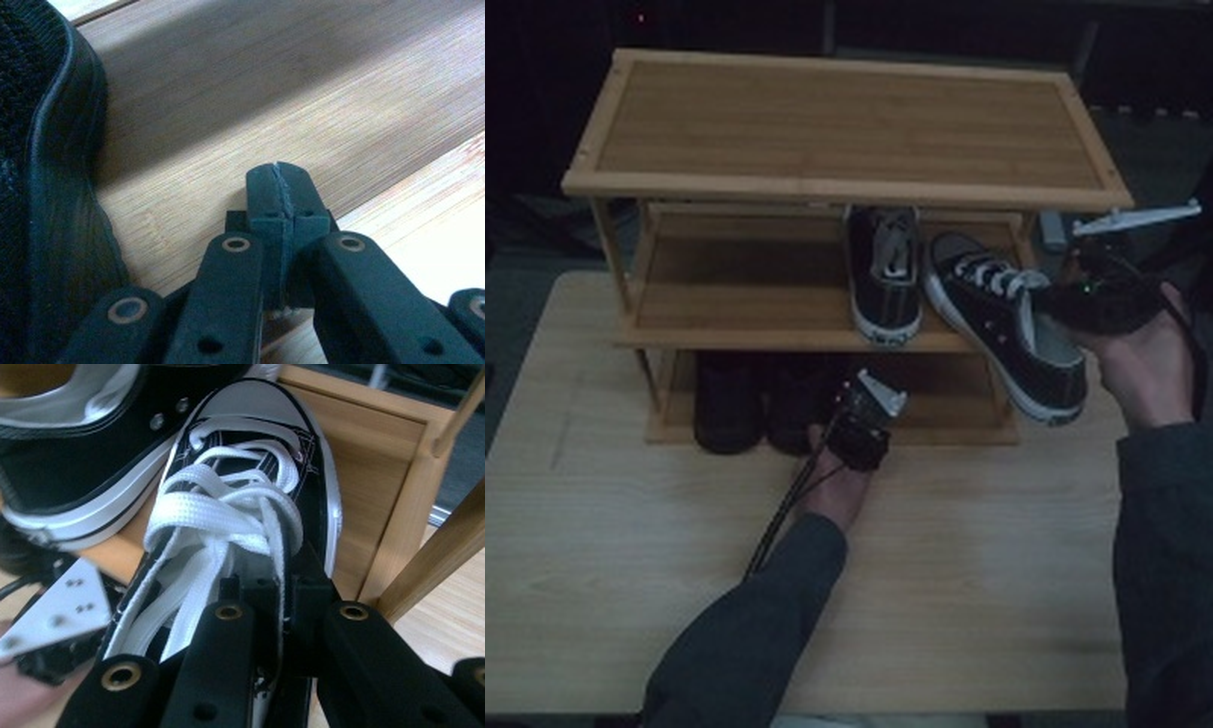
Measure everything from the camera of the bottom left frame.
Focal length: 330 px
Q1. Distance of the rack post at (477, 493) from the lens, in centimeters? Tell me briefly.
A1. About 9.3 cm from the camera.

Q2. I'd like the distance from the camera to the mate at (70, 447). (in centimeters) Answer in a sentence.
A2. The mate at (70, 447) sits about 14.8 cm away.

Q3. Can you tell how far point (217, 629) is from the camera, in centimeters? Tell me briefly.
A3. Depth: 6.7 cm.

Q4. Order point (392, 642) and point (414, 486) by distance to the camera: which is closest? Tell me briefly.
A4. Point (392, 642), I think.

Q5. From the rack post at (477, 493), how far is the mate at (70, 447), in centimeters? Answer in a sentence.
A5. My estimate is 15.8 cm.

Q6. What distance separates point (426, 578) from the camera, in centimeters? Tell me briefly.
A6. 11.0 cm, roughly.

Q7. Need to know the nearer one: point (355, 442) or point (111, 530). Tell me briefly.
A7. point (111, 530)

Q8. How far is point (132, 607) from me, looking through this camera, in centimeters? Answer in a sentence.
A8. The camera is 10.0 cm from point (132, 607).

